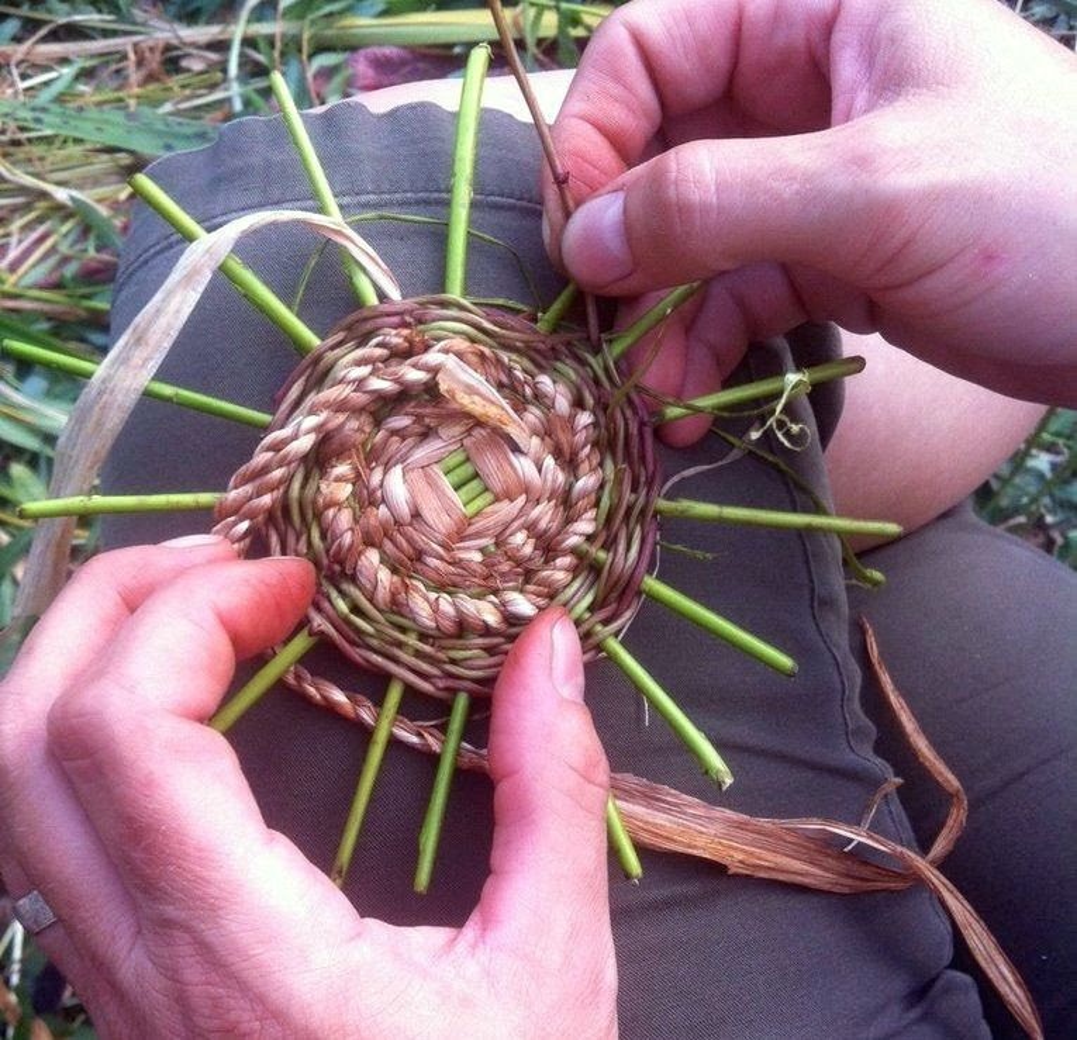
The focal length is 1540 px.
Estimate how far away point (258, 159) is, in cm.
32.3
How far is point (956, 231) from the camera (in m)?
0.286
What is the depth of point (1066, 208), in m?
0.287
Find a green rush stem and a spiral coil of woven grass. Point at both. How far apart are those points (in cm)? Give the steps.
Green rush stem: at (149, 387), depth ≈ 28.4 cm
Spiral coil of woven grass: at (416, 517), depth ≈ 28.7 cm
Difference across the image ≈ 5.4 cm
Depth difference = 28.7 − 28.4 = 0.3 cm
Total distance = √(difference across the image² + depth difference²) = √(5.4² + 0.3²) = 5.4 cm
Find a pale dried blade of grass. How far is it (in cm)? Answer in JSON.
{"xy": [138, 370], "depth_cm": 27.0}
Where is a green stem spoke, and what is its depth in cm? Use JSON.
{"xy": [465, 170], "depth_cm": 30.3}
